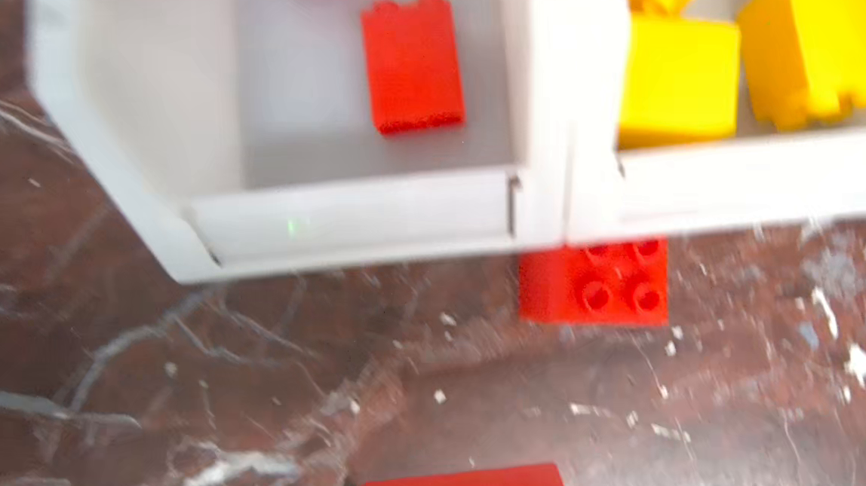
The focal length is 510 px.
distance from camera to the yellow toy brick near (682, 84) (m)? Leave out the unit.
0.155
